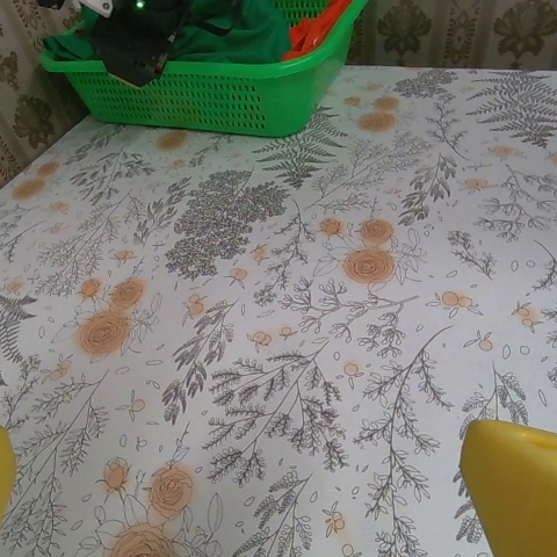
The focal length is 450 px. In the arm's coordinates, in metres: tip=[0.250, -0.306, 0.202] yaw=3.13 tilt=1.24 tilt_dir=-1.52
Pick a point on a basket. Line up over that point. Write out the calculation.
Basket: pixel (248, 99)
Where the gripper would land: below the image
Error right in the image ≈ -0.001 m
Error up in the image ≈ 0.422 m
Image right, in the arm's axes = (cos(yaw), sin(yaw)) = (cos(3.13), sin(3.13)) = (-1.000, 0.012)
Image up, in the arm's axes = (-sin(yaw), cos(yaw)) = (-0.012, -1.000)
Move = error right · image right + error up · image up = -0.001 · (-1.000, 0.012) + 0.422 · (-0.012, -1.000) = (-0.004, -0.422) m
Target = tip + move = (0.250, -0.306) + (-0.004, -0.422) = (0.246, -0.728) m
Distance to move = √((-0.004)² + (-0.422)²) = 0.422 m
Lined up to begin with (within 0.02 m)? 0.422 ≥ 0.02, so no
